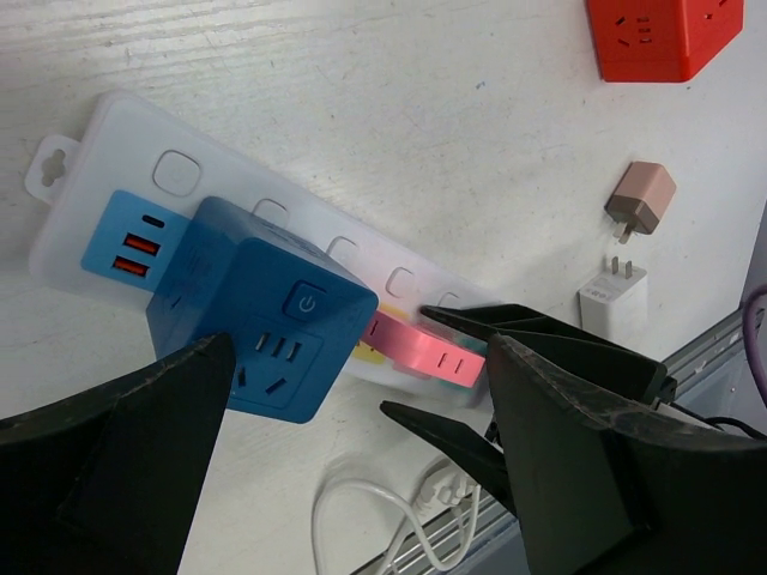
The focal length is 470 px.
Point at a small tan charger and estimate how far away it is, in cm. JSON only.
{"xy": [640, 200], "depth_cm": 35.6}
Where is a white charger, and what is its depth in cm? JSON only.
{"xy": [614, 300], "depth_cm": 37.9}
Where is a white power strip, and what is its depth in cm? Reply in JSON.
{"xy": [139, 150], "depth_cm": 17.2}
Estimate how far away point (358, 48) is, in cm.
23.0
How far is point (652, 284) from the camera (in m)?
0.462
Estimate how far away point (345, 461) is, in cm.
33.1
